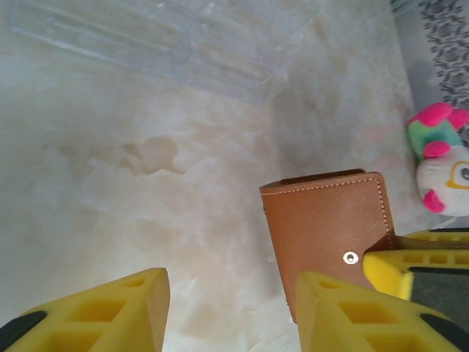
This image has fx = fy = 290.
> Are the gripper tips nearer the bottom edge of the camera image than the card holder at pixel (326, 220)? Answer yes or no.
Yes.
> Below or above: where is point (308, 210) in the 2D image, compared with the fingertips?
Above.
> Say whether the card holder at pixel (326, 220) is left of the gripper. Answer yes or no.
No.
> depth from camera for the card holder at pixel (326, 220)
181 mm.
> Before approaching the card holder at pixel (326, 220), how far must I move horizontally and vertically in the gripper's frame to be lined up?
Right 59 mm; down 31 mm.
